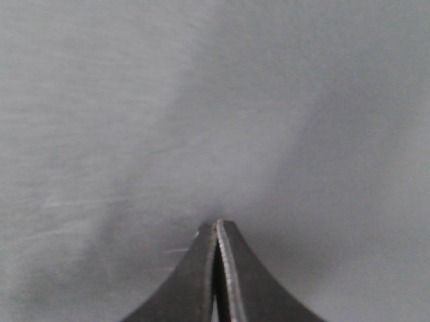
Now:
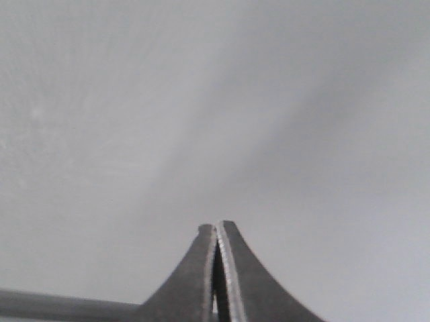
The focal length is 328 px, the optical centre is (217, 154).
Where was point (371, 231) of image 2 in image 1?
out of view
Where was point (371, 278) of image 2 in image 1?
out of view
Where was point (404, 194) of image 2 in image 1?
out of view
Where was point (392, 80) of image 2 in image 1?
out of view
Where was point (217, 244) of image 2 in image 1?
on the gripper
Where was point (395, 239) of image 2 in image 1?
out of view
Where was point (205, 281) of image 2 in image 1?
on the gripper
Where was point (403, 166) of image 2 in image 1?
out of view
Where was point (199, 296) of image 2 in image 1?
on the gripper
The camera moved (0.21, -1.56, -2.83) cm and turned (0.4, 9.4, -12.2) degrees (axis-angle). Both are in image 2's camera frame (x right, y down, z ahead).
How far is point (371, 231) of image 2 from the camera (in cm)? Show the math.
Same point in image 1: out of view, so can't triangulate
Depth by eye ≈ 26.0 cm
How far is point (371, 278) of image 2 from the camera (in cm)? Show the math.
Same point in image 1: out of view, so can't triangulate
Depth by eye ≈ 27.6 cm
